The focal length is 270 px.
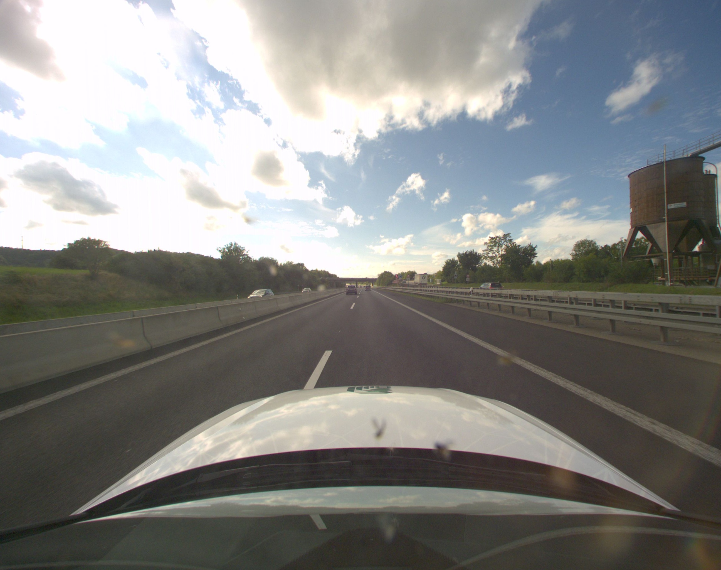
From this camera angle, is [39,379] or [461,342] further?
[461,342]

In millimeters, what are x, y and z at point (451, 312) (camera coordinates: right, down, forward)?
(4630, 1559, 14544)

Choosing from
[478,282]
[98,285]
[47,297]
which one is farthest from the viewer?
[478,282]

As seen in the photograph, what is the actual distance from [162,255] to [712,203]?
79.3m

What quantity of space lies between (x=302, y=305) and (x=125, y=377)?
57.0 feet

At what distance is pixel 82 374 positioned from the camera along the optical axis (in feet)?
16.0

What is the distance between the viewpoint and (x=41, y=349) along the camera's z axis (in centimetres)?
466

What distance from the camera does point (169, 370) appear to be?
5.05 m

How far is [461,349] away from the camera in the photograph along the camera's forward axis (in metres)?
6.30

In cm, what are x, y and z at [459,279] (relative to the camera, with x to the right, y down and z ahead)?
(2661, -126, 7643)

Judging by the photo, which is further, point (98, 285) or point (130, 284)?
point (130, 284)

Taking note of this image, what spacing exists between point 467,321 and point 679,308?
6.33m

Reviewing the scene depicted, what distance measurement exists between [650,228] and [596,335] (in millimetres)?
39971

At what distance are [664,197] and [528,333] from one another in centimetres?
4137

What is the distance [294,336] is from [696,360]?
29.6ft

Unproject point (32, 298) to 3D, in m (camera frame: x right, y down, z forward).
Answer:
(-25.51, 1.17, 20.66)

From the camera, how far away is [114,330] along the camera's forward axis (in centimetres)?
601

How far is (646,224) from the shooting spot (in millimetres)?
34306

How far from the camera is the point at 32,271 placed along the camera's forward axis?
24.6 m

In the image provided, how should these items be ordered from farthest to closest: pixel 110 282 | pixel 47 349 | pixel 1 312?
pixel 110 282 > pixel 1 312 > pixel 47 349

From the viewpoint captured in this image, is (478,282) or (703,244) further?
(478,282)

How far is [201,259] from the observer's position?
49.6 metres

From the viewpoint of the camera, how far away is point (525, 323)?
1019 centimetres
